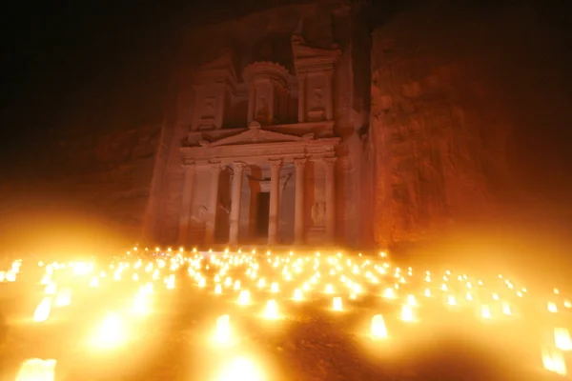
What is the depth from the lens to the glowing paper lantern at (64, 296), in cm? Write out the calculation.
Opposite edges: (63, 288), (63, 306)
Real size across the view ≈ 26.3 cm
Size in pixels = 306 - 288 = 18 px
Focal length ≈ 290 px
Distance = focal length × real size / size in pixels = 290 × 26.3 / 18 = 423.7 cm
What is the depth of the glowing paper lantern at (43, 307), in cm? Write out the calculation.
Opposite edges: (46, 296), (39, 321)
Real size across the view ≈ 32.1 cm
Size in pixels = √((46 - 39)² + (321 - 296)²) = 26 px
Distance = focal length × real size / size in pixels = 290 × 32.1 / 26 = 358.0 cm
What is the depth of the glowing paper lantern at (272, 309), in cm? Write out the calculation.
Opposite edges: (271, 299), (271, 318)
Real size across the view ≈ 28.4 cm
Size in pixels = 318 - 299 = 19 px
Distance = focal length × real size / size in pixels = 290 × 28.4 / 19 = 433.5 cm
